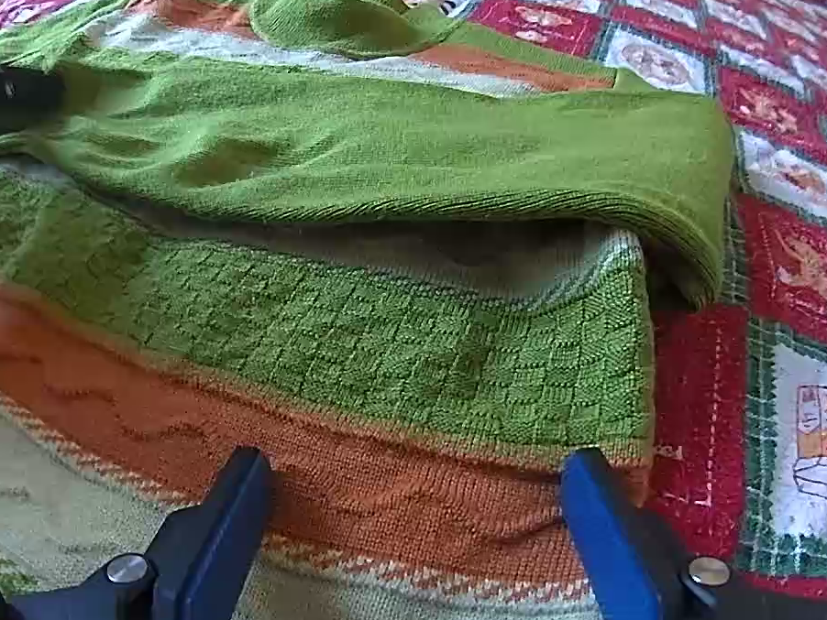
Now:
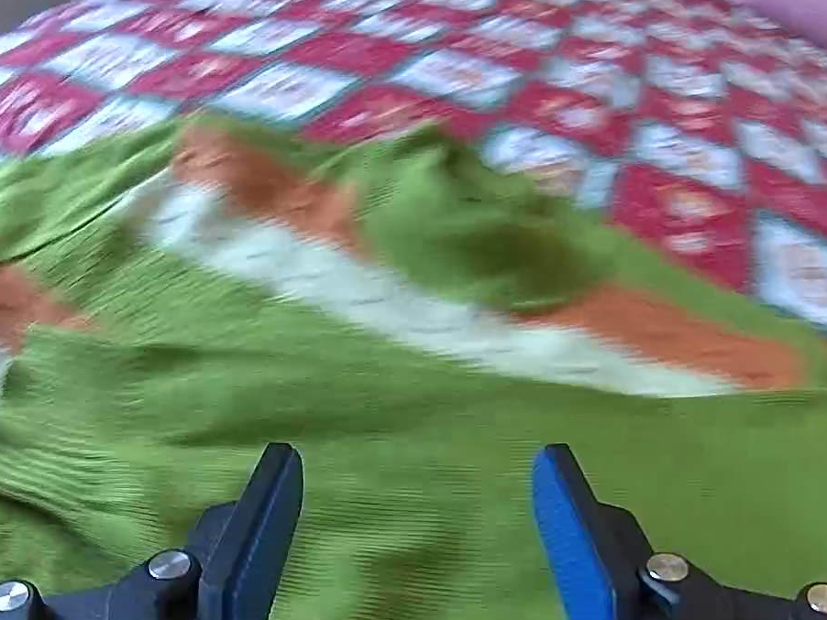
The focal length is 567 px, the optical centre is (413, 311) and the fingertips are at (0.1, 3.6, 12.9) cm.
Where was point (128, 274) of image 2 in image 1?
[83, 61]
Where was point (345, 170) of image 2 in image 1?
out of view
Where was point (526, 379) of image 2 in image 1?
[360, 78]
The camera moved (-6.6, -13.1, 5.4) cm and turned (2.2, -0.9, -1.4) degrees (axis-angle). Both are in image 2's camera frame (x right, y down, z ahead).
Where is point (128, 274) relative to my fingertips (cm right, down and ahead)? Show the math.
In image 1: (83, 61)
Lens distortion: too large to triangulate
Estimated depth ≈ 23.4 cm
Right of the camera ≈ -12.9 cm
Down from the camera ≈ -1.7 cm
Offset = (right, down, depth) - fingertips = (-12.9, -1.7, 23.4) - (0.1, 3.6, 12.9) = (-13.0, -5.3, 10.5) cm
Between the fingers? no
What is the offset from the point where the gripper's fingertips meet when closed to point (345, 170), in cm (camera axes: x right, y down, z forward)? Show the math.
In image 1: out of view, so can't triangulate
Estimated depth ≈ 28.9 cm
Right of the camera ≈ -3.6 cm
Down from the camera ≈ -7.4 cm
Offset = (right, down, depth) - fingertips = (-3.6, -7.4, 28.9) - (0.1, 3.6, 12.9) = (-3.7, -11.0, 16.0) cm
Between the fingers? no
